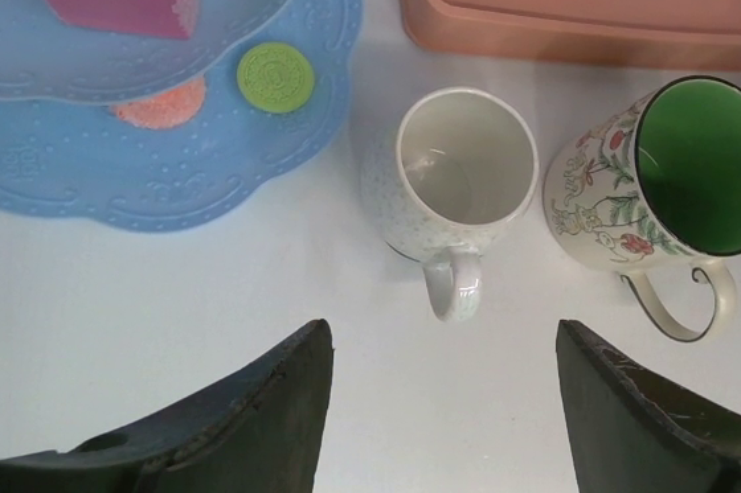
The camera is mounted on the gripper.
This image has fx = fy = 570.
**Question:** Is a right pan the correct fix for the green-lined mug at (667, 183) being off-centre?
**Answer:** yes

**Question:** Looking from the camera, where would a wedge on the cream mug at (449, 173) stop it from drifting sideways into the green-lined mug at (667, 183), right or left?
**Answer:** right

